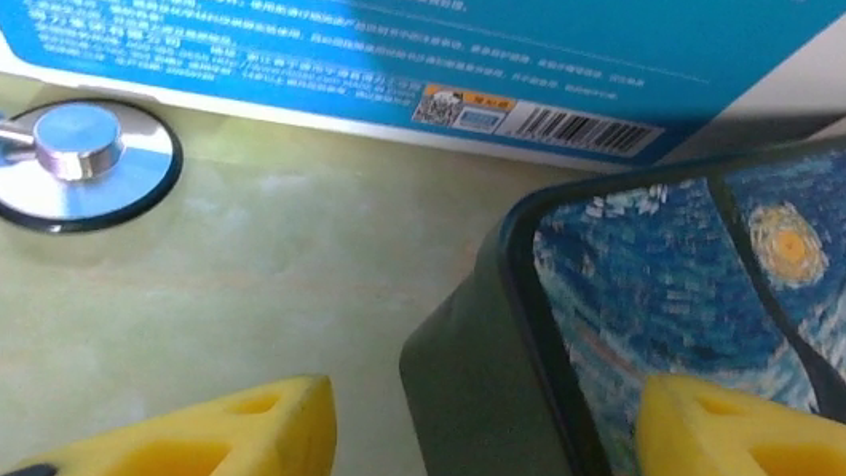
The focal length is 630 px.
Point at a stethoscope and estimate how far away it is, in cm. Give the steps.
Location: (77, 158)
Edge pixels: (72, 101), (80, 230)
Size in pixels = sqrt((80 - 72)**2 + (230 - 101)**2) = 129 px
Actual size ~ 3.3 cm
Distance = focal length * actual size / size in pixels = 630 * 3.3 / 129 = 16.1 cm
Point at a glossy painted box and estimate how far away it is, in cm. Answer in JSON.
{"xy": [766, 267], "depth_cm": 11.7}
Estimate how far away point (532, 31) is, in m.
0.145
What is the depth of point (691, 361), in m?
0.102
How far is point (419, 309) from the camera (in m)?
0.180
